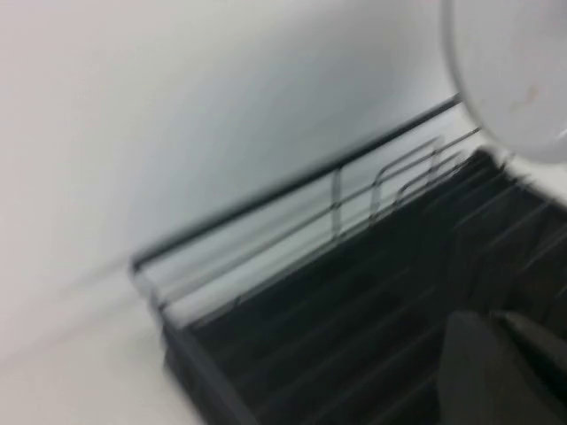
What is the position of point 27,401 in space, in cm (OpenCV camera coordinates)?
(-20.4, 14.7, 43.7)

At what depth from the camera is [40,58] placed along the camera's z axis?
327mm

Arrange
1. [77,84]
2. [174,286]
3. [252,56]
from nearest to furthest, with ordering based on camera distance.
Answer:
[77,84], [252,56], [174,286]

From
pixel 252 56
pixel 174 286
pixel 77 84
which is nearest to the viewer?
pixel 77 84

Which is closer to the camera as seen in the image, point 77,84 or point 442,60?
point 77,84

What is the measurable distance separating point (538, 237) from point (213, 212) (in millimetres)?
315

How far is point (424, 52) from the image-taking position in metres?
0.550

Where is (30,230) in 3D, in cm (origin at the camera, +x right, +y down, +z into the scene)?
(-18.1, 0.8, 39.2)

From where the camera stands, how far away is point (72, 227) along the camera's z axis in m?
0.412

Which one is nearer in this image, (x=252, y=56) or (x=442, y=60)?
(x=252, y=56)

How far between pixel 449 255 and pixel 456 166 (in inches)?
5.10

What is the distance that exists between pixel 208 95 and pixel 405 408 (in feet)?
0.930

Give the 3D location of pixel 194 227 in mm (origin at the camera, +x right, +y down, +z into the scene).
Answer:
(-64, 6, 399)

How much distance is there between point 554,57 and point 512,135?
0.057 m

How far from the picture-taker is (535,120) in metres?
0.350

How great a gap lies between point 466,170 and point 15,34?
1.508ft

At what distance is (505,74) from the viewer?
0.329 metres

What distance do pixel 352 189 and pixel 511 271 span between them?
17.3 cm

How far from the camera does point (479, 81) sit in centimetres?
31.8

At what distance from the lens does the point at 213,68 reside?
403 mm

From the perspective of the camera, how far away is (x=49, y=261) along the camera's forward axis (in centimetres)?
41.8

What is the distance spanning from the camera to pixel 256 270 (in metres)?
0.519

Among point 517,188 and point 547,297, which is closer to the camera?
point 547,297
